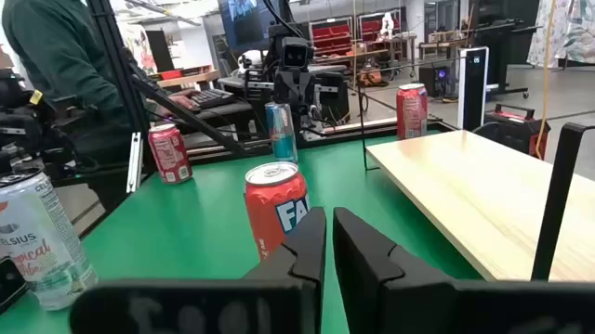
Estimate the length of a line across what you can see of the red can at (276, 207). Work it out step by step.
Real span: about 6.1 cm
Edge pixels: (248, 215), (307, 200)
Apparent span = sqrt((307 - 248)^2 + (215 - 200)^2) = 61 px
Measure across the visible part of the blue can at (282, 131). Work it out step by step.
Real span: about 5.0 cm
Edge pixels: (270, 134), (293, 130)
Apparent span = sqrt((293 - 270)^2 + (134 - 130)^2) = 23 px
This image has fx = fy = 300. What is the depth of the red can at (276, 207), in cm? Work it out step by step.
Depth = focal length * real span / apparent span = 300 * 6.1 / 61 = 30.0 cm
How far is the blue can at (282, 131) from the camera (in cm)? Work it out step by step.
Depth = focal length * real span / apparent span = 300 * 5.0 / 23 = 65.2 cm
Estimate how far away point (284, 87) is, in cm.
56.9
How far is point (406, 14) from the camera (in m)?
4.580
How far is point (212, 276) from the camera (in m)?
0.360
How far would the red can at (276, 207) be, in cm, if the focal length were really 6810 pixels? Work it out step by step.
Depth = focal length * real span / apparent span = 6810 * 6.1 / 61 = 681.0 cm
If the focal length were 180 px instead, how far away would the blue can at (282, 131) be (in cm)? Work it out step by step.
Depth = focal length * real span / apparent span = 180 * 5.0 / 23 = 39.1 cm
